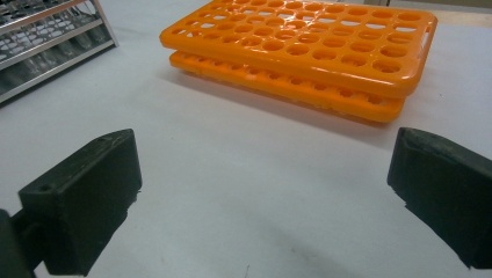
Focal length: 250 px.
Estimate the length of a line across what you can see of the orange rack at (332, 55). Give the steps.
Actual span ≈ 23.8 cm
Edges: (161, 40), (423, 68)
Apparent span = sqrt((423 - 161)^2 + (68 - 40)^2) = 263 px
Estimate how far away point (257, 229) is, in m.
0.15
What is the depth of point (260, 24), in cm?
25.0
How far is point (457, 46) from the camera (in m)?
0.28
